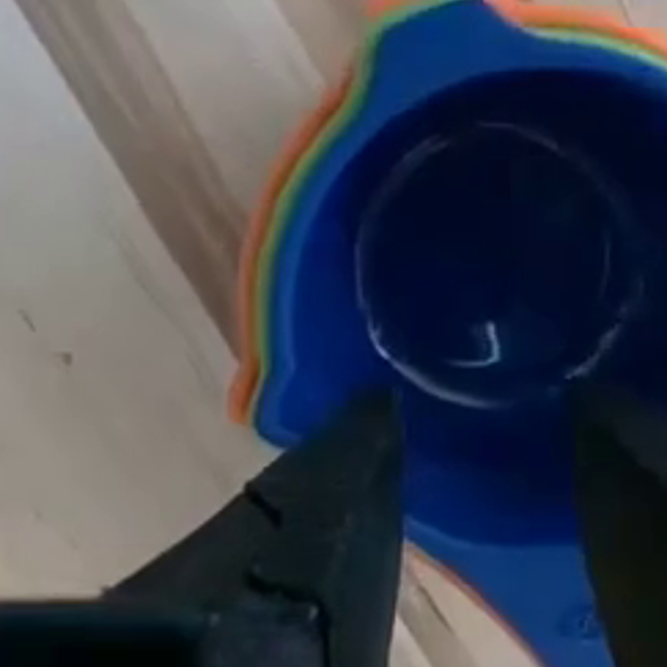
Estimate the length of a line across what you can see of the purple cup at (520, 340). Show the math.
Real span ~ 7.8 cm
Opposite edges: (425, 546), (651, 58)
Span in the image = sqrt((651 - 425)**2 + (546 - 58)**2) = 538 px
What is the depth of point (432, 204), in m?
0.17
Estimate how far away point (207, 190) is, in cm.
18.1
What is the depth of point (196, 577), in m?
0.06
